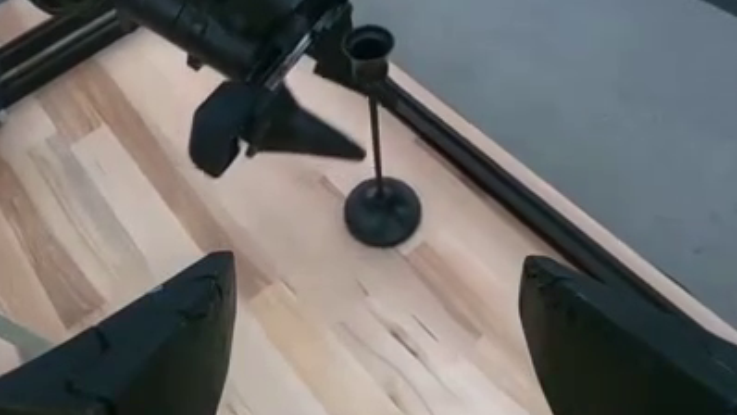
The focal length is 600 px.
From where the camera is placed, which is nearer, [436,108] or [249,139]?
[249,139]

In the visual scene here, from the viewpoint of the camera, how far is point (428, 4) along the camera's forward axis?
182.5 cm

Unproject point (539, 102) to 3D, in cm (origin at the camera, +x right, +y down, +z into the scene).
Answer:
(45.1, -27.9, 161.6)

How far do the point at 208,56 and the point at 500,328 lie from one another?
0.980 feet

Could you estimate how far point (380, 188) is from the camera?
0.53 metres

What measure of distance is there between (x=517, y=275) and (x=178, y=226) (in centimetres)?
30.0

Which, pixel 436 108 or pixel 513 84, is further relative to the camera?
pixel 513 84

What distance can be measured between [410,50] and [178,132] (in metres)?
1.24

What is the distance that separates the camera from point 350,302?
19.56 inches

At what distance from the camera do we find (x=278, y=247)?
1.725 ft

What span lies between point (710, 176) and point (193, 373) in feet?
5.34

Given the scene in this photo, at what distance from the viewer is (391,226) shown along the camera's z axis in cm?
52.1

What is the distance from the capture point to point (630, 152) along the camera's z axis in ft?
4.99

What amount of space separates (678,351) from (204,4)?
367 mm

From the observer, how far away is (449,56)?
5.635 ft

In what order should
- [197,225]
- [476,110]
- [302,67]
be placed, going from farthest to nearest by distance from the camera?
[476,110]
[302,67]
[197,225]

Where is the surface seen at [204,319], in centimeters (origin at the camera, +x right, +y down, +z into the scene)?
(-2.3, 1.6, 8.4)

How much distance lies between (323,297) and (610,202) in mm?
1137

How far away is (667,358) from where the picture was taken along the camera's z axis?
0.233 feet

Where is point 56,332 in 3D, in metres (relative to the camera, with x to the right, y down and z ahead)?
(-0.268, 0.107, 0.499)

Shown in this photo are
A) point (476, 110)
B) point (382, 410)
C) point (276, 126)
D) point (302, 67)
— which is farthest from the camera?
point (476, 110)

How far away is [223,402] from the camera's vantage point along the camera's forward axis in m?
0.46

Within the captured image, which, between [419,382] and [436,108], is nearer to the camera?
[419,382]
